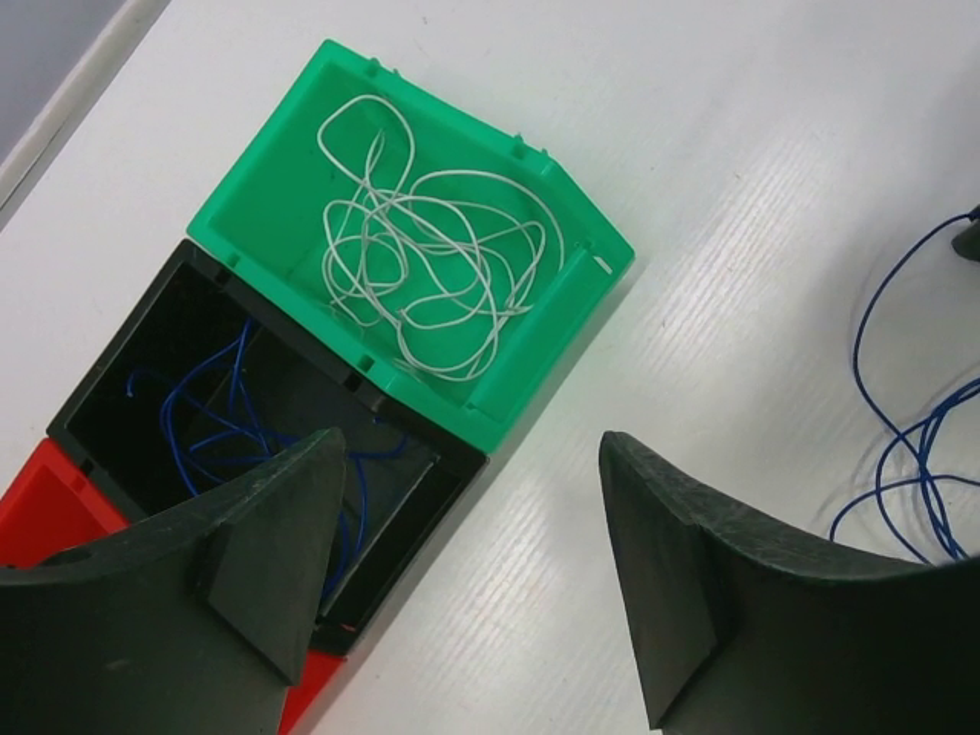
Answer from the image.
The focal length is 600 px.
1. do i go right to grab the green plastic bin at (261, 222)? True or false?
false
2. After a 10 centimetres push forward along its pointing axis, is the end effector still shy of the green plastic bin? True or false?
true
